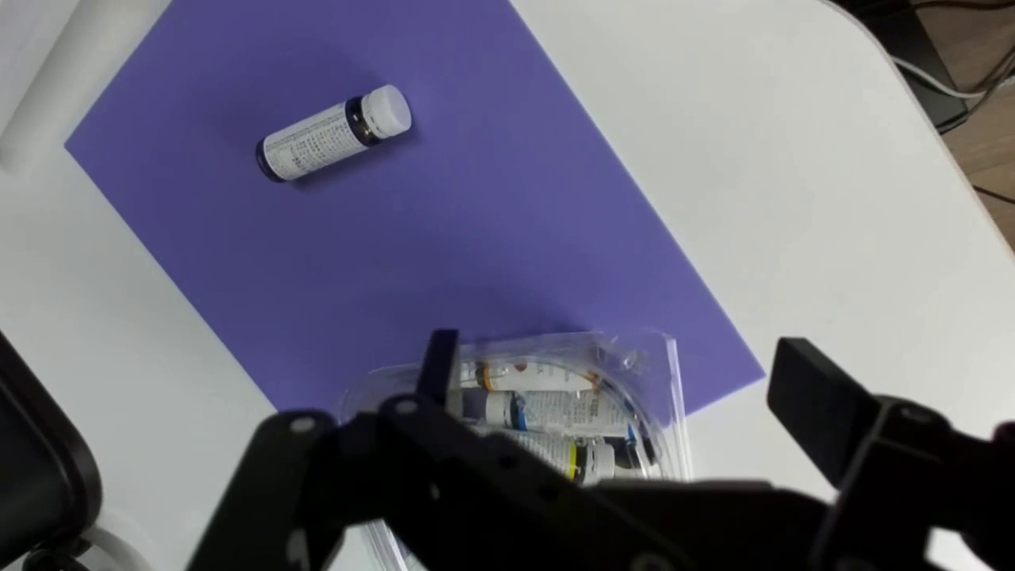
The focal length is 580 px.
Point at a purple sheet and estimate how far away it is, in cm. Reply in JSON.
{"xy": [480, 228], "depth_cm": 29.7}
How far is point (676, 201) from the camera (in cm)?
26.7
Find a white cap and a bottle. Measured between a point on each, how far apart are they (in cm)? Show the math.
White cap: pixel (385, 108), depth ~ 26.6 cm
Bottle: pixel (336, 133), depth ~ 27.4 cm
Gap in the image plane ~ 2.7 cm
Depth gap = 27.4 - 26.6 = 0.8 cm
Straight-line distance = sqrt(gap in the image plane**2 + depth gap**2) = sqrt(2.7**2 + 0.8**2) = 2.8 cm
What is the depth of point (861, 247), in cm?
25.3
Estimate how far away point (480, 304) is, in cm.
31.1
